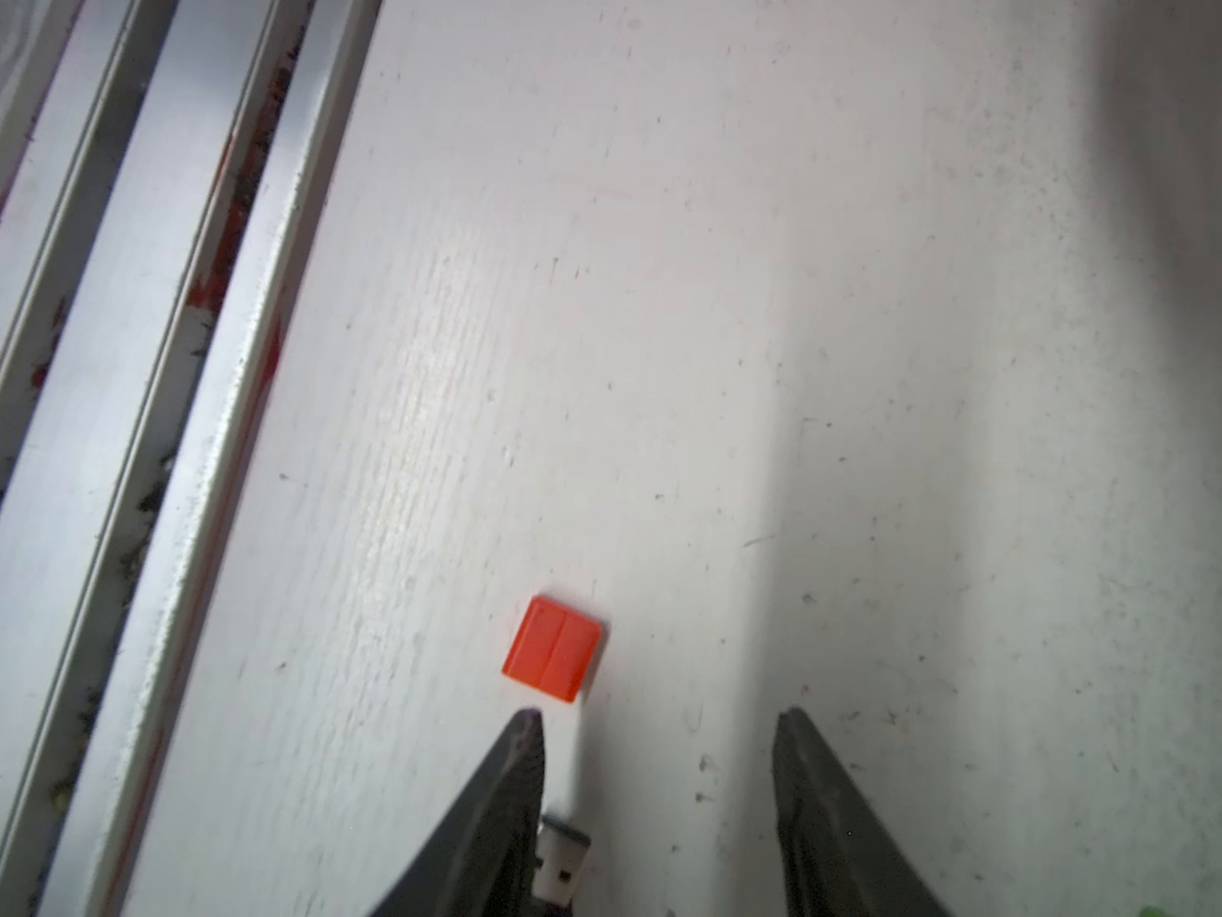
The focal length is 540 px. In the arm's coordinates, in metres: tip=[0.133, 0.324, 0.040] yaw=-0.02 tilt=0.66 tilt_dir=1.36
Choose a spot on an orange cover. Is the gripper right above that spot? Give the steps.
Orange cover: at (554, 650)
Where the gripper would land: (643, 691)
Offset right in the picture ≈ -0.021 m
Offset up in the picture ≈ 0.011 m
Picture right, in the arm's axes = (cos(yaw), sin(yaw)) = (cos(-0.02), sin(-0.02)) = (1.000, -0.020)
Picture up, in the arm's axes = (-sin(yaw), cos(yaw)) = (0.020, 1.000)
Move = offset right × picture right + offset up × picture up = -0.021 × (1.000, -0.020) + 0.011 × (0.020, 1.000) = (-0.021, 0.011) m
New position = tip + move = (0.133, 0.324) + (-0.021, 0.011) = (0.112, 0.335) m
Distance to move = √((-0.021)² + 0.011²) = 0.024 m
Lined up (within 0.02 m)? 0.024 ≥ 0.02, so no
